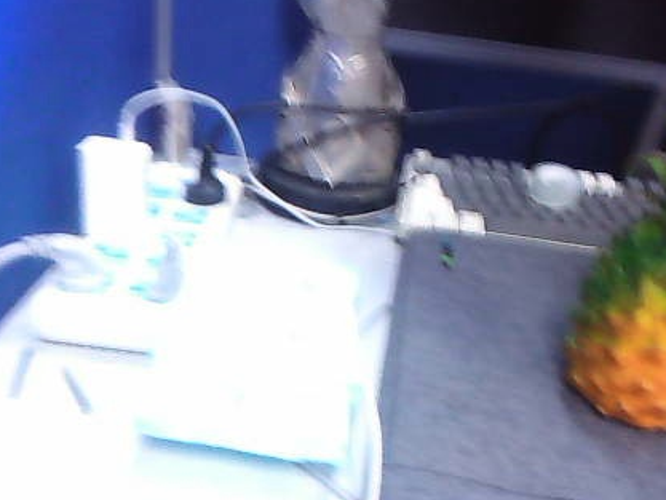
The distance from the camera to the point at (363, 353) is 0.516 m.
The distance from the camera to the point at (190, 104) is 0.795 m.
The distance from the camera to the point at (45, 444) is 0.398 m.
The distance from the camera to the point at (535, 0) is 0.602 m.
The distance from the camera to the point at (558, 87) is 0.764 m.
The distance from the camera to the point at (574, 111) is 0.774 m.
